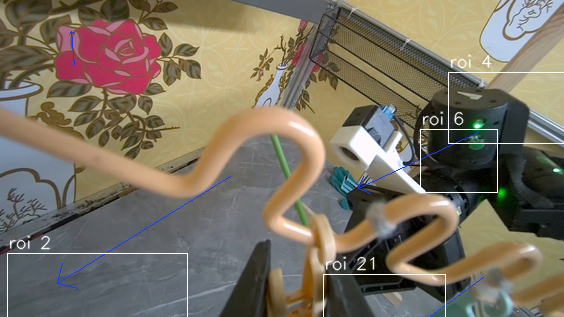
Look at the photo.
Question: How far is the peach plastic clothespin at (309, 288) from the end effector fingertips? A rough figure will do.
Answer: Distance from the fingertips to the peach plastic clothespin at (309, 288): 2 cm.

